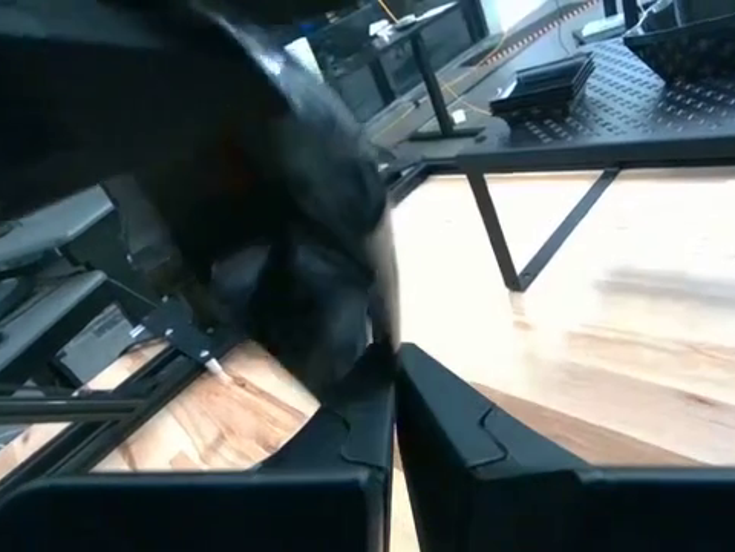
**Question:** closest to cam between the surface at column 365, row 413 and the dark plate at column 296, row 230?
**Answer:** The surface at column 365, row 413.

**Question:** How far does the surface at column 570, row 515 lie from the point of view of this shot? No need to be exact. Spell it out.
**Answer:** Four centimetres.

**Question:** Would you say the surface at column 86, row 370 sits under 40 centimetres away from the camera? Reply YES or NO.
**Answer:** NO.

**Question:** Check which of the surface at column 202, row 391 and the surface at column 282, row 258 is farther from the camera.
**Answer:** The surface at column 202, row 391.

**Question:** The surface at column 293, row 290 and the surface at column 515, row 301: which one is nearer to the camera?
**Answer:** The surface at column 293, row 290.

**Question:** How far is the dark plate at column 296, row 230 from the surface at column 86, row 370? No need to be exact. Spell it out.
**Answer:** Seventy-nine centimetres.

